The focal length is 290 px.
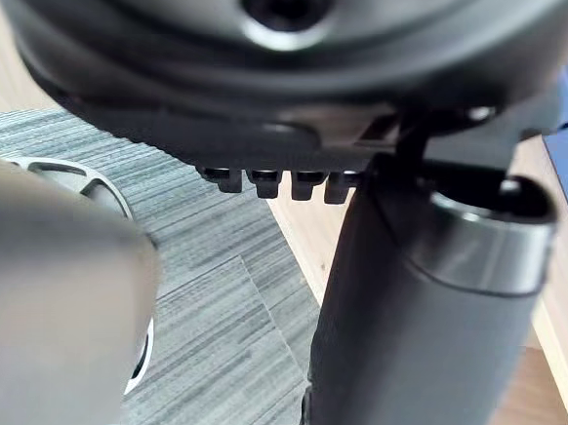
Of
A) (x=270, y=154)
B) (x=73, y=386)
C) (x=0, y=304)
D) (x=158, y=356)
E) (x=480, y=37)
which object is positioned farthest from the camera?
(x=158, y=356)

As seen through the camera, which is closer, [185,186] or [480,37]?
[480,37]

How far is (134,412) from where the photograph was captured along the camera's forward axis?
1.669 ft

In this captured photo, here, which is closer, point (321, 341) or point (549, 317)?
point (321, 341)

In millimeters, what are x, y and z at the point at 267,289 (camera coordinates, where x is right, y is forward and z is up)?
(-35, 633, -171)

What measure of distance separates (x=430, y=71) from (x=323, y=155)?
0.088 ft

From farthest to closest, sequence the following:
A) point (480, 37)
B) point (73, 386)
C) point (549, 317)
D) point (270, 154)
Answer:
point (549, 317) > point (73, 386) > point (270, 154) > point (480, 37)

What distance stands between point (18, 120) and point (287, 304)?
60.2cm

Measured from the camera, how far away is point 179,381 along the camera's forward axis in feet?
1.78

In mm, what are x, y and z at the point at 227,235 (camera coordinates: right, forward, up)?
(-118, 611, -49)

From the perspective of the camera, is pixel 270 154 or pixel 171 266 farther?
pixel 171 266

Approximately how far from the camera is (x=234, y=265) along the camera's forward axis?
609 mm

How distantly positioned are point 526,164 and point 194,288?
0.54 metres

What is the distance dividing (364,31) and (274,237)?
616 millimetres

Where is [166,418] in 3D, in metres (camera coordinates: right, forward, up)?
(-0.218, 0.528, -0.382)

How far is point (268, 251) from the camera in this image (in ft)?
2.11

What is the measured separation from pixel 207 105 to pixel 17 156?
619 mm

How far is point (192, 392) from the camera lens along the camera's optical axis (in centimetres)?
55.1

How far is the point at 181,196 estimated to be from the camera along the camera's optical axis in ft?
1.91

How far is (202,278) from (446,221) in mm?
585

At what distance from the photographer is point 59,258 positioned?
0.15 m

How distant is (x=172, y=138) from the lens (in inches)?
2.54

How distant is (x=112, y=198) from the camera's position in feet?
1.76
